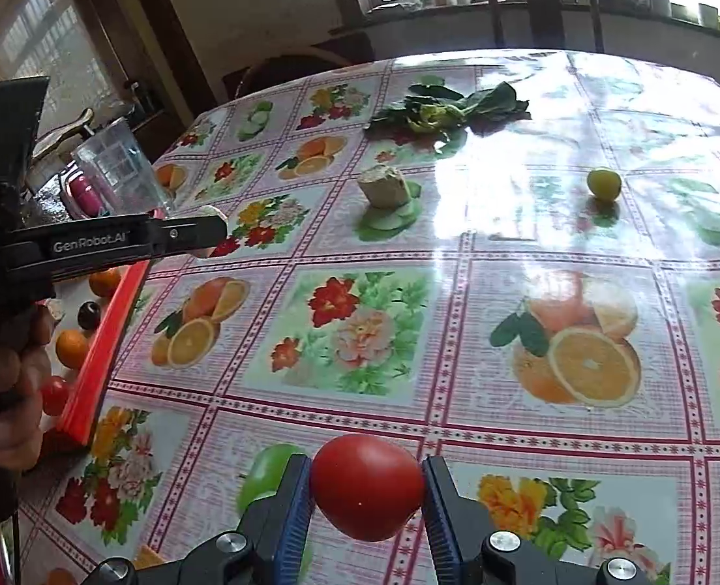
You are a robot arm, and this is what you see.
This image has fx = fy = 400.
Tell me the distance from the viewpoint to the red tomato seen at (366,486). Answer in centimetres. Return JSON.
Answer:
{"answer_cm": 9.6}
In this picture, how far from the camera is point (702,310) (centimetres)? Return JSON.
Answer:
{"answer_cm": 16.2}
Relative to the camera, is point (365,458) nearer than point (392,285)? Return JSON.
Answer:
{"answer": true}
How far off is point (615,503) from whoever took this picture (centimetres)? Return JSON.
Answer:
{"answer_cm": 11.6}
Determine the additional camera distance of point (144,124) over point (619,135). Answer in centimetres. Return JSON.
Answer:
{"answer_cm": 108.1}
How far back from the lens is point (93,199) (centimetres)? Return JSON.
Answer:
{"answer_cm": 55.9}
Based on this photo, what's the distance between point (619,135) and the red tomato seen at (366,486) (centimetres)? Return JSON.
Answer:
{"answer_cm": 38.6}
